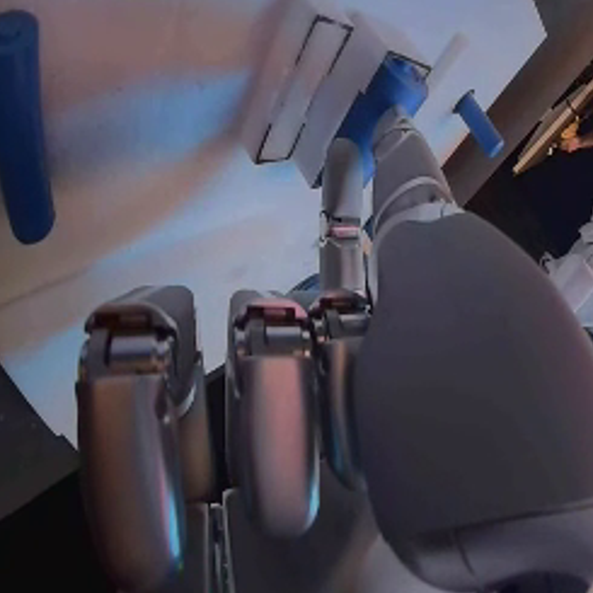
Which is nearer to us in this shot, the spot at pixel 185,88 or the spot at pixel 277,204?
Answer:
The spot at pixel 185,88.
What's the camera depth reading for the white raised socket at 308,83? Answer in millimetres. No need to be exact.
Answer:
109 mm.
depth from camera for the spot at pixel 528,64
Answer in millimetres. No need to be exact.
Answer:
237 mm.
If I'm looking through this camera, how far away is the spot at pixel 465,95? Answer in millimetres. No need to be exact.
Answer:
197 mm.
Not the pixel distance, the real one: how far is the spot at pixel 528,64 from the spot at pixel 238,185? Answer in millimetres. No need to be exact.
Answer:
309 mm.
